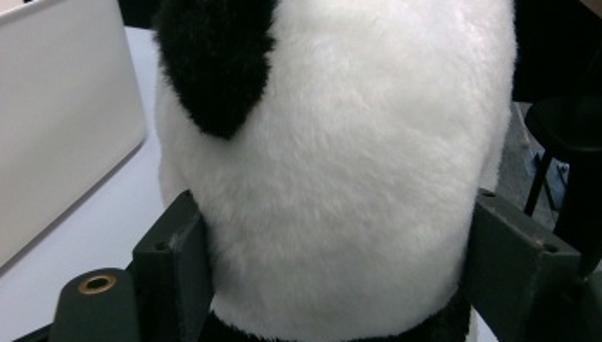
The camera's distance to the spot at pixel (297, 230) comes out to 9.4 centimetres.
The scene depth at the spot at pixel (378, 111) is 9.0 centimetres.
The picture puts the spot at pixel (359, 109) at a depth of 9.0 centimetres.
